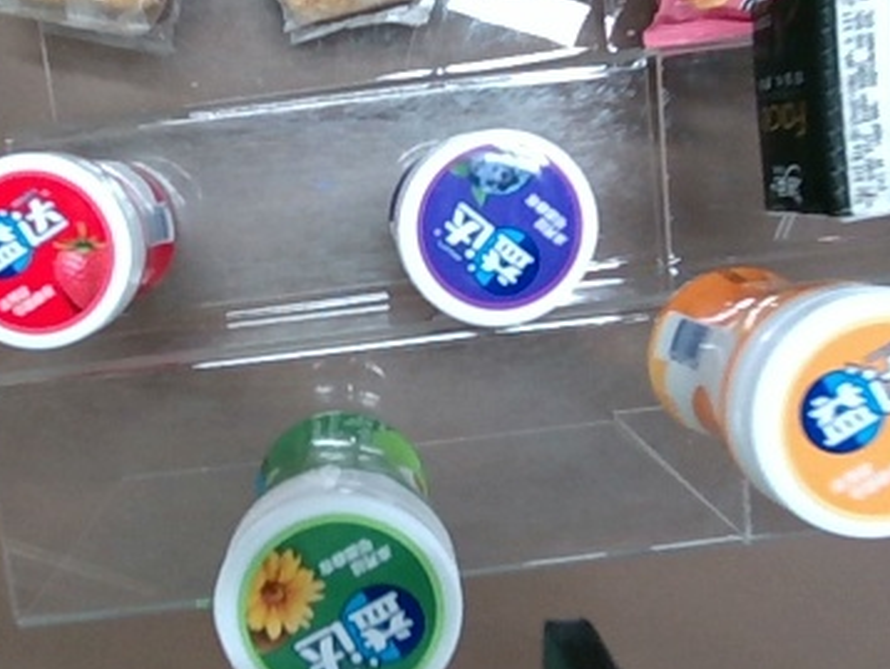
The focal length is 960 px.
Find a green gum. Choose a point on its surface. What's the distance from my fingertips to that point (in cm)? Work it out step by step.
Where the fingertips would meet: pixel (271, 631), depth ≈ 15.5 cm
Green gum: pixel (341, 595), depth ≈ 20.9 cm
Forward = object depth - fingertip depth = 20.9 - 15.5 = 5.4 cm
Right of the fingertips ≈ 1.2 cm
Down from the fingertips ≈ 1.1 cm
Straight-line distance = √(forward² + right² + down²) = √(5.4² + 1.2² + 1.1²) = 5.6 cm
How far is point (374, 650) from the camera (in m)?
0.211
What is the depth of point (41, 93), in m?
0.426
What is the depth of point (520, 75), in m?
0.413
